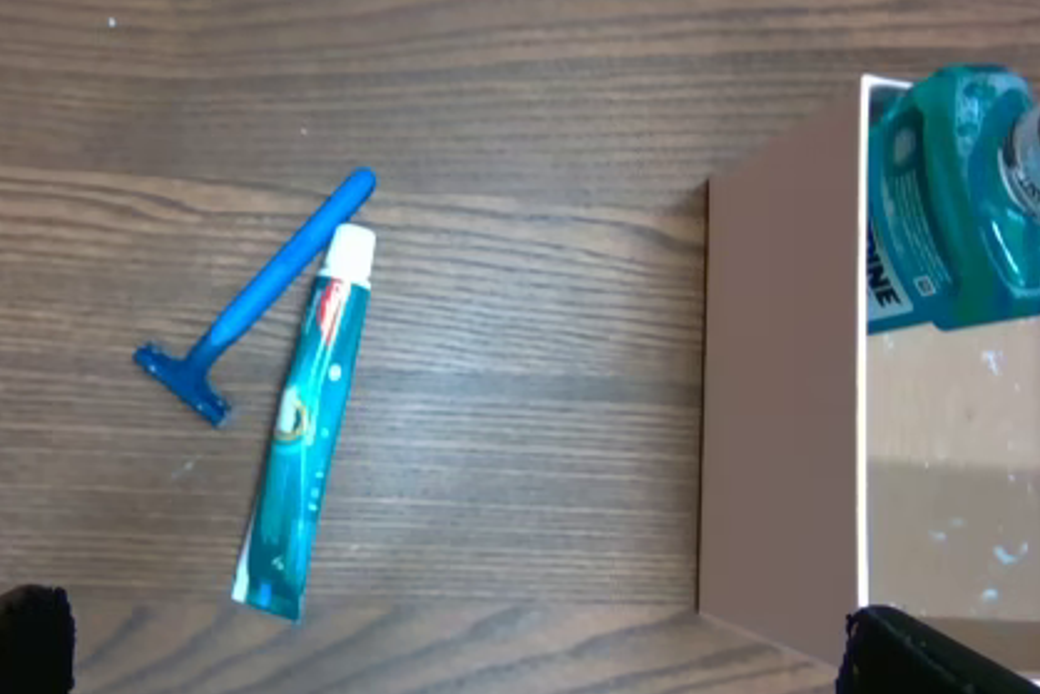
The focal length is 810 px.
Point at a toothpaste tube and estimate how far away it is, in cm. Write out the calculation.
Position in the image: (277, 553)
Edge pixels: (264, 610), (349, 224)
Apparent size = sqrt((349 - 264)**2 + (610 - 224)**2) = 395 px
Actual size ~ 14.4 cm
Depth = focal length * actual size / apparent size = 810 * 14.4 / 395 = 29.5 cm
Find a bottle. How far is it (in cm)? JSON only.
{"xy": [1001, 170], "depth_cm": 21.3}
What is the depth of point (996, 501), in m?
0.357
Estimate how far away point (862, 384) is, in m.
0.241
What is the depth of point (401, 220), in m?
0.327
